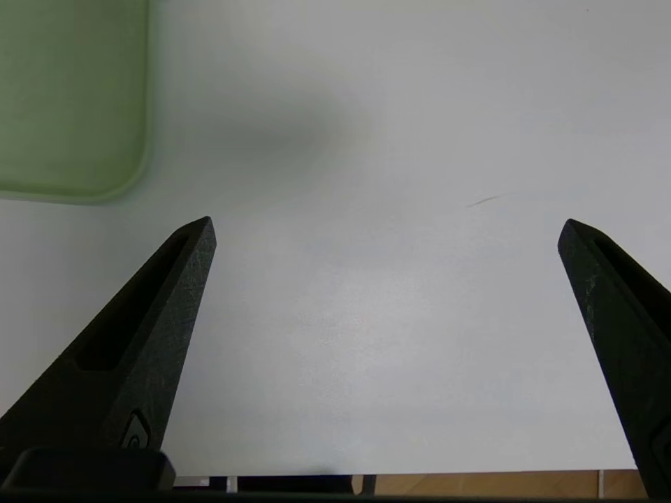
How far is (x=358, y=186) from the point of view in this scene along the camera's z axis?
272 millimetres

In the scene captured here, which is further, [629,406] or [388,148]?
[388,148]

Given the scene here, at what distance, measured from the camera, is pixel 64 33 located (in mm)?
239

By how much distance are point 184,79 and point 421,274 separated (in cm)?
17.9

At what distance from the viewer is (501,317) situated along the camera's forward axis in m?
0.297

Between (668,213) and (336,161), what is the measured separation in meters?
0.232

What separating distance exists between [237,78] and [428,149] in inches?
4.64

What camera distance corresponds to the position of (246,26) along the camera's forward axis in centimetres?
25.2

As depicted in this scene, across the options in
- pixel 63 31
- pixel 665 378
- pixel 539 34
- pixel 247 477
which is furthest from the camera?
pixel 247 477

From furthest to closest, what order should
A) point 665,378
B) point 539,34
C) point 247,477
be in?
point 247,477 → point 539,34 → point 665,378

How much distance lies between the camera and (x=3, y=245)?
0.820 ft

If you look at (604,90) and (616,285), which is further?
(604,90)

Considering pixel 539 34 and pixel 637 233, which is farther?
pixel 637 233

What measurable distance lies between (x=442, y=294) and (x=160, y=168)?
185mm

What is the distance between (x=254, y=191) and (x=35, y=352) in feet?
0.510

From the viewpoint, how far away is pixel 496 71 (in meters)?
0.274

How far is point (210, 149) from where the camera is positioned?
25.8 centimetres

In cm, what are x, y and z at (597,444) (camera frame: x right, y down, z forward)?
(19.0, 14.1, 32.2)

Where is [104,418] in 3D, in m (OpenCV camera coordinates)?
(-0.033, 0.024, 0.064)

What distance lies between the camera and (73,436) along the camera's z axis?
2.41 inches

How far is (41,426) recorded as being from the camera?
0.063 m

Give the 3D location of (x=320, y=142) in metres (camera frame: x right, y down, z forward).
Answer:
(-0.009, -0.064, 0.266)

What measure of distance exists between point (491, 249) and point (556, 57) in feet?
0.412
